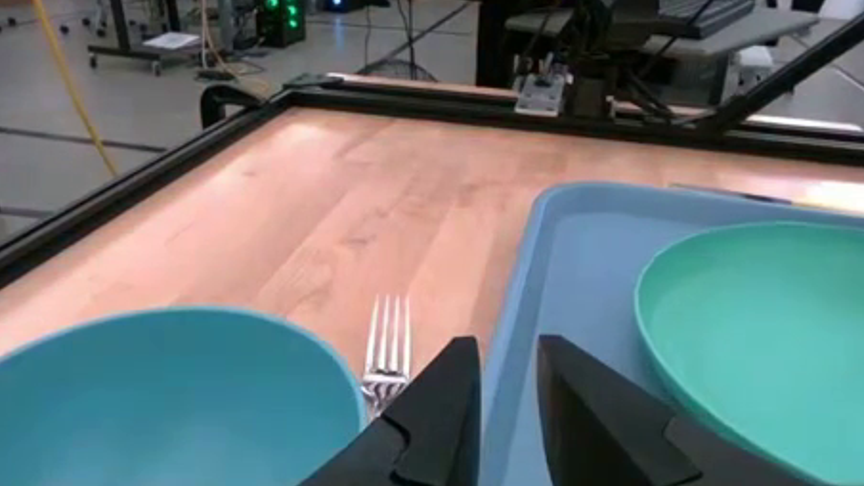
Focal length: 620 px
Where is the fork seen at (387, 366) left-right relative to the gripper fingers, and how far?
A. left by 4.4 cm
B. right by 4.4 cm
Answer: A.
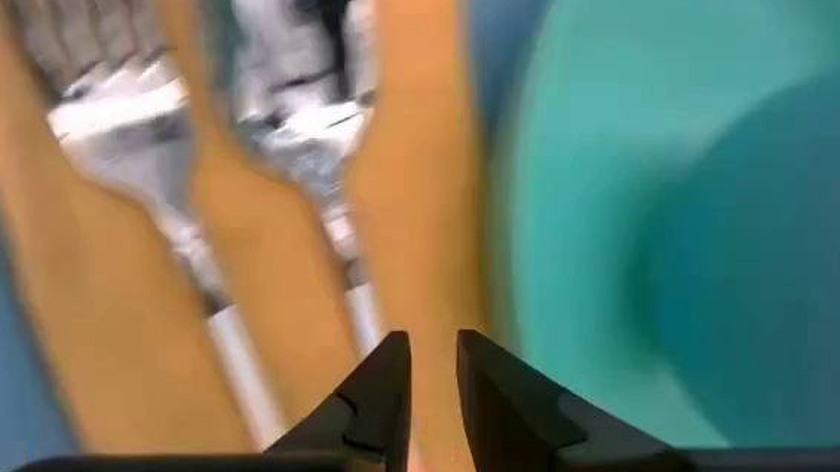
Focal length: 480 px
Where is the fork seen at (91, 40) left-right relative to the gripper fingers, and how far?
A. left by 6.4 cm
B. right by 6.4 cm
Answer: A.
